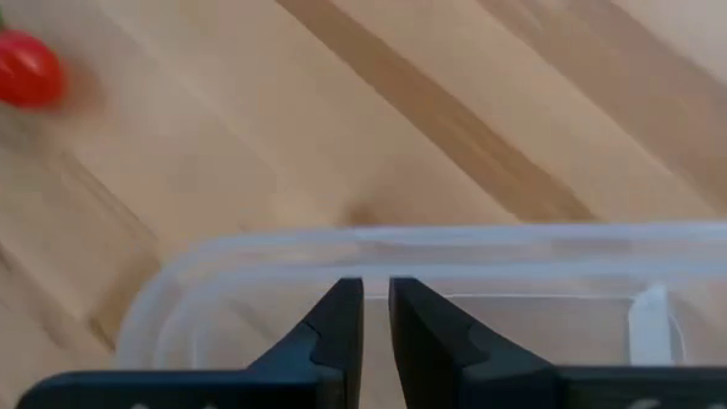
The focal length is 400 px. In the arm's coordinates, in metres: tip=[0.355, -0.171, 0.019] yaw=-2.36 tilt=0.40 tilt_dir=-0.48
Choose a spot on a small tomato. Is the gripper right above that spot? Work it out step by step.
Small tomato: at (15, 67)
Where the gripper would land: (381, 275)
Gap right in the picture ≈ -0.120 m
Gap up in the picture ≈ 0.070 m
Picture right, in the arm's axes = (cos(yaw), sin(yaw)) = (cos(-2.36), sin(-2.36)) = (-0.710, -0.704)
Picture up, in the arm's axes = (-sin(yaw), cos(yaw)) = (0.704, -0.710)
Move = gap right · picture right + gap up · picture up = -0.120 · (-0.710, -0.704) + 0.070 · (0.704, -0.710) = (0.134, 0.035) m
New position = tip + move = (0.355, -0.171) + (0.134, 0.035) = (0.489, -0.136) m
Length of the move = √(0.134² + 0.035²) = 0.138 m
Lined up (within 0.02 m)? 0.138 ≥ 0.02, so no
